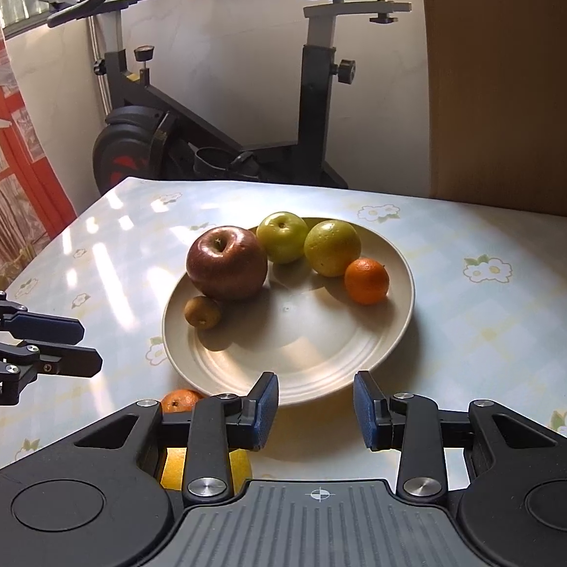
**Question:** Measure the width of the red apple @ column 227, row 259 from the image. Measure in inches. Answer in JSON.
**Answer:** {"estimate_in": 2.6}

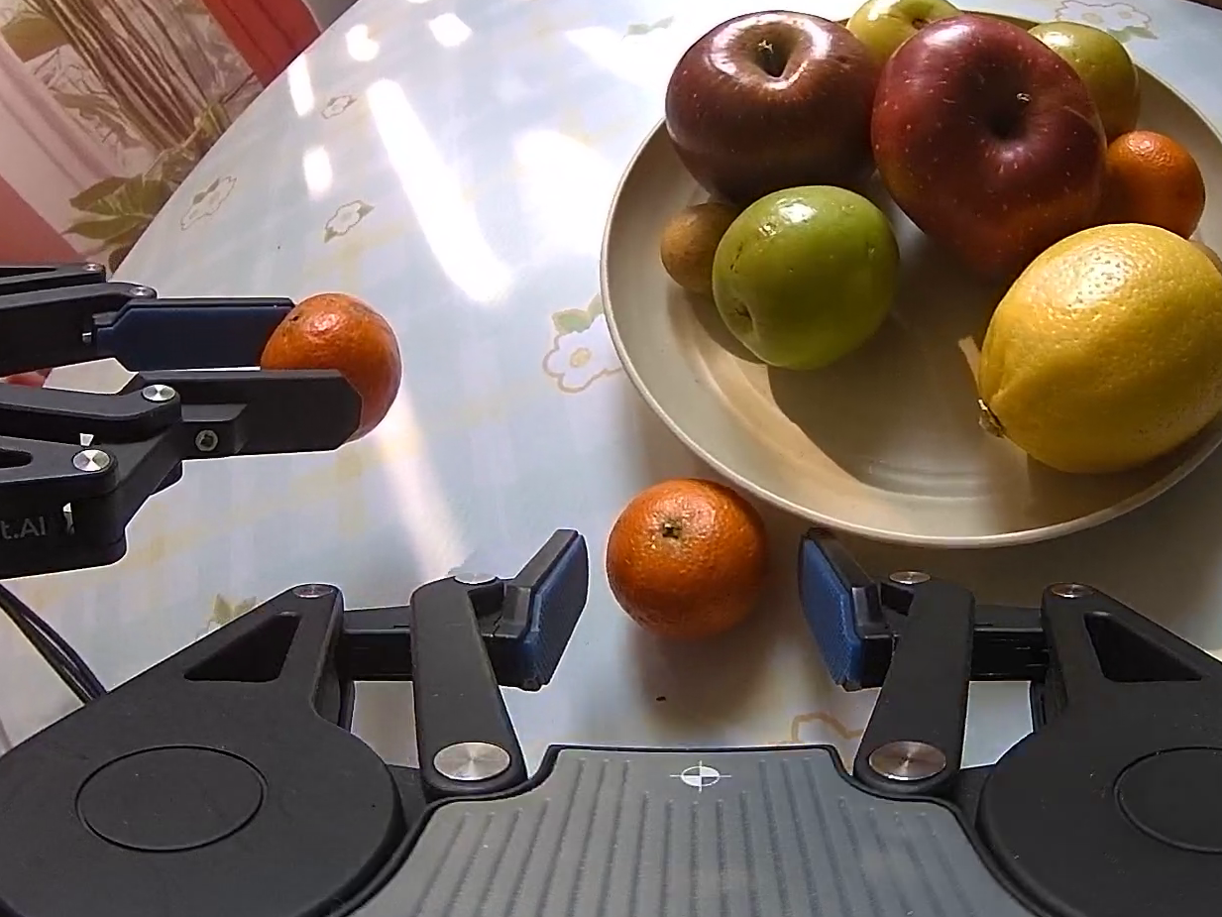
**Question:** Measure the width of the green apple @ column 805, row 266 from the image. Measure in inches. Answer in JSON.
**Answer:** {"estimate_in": 1.9}

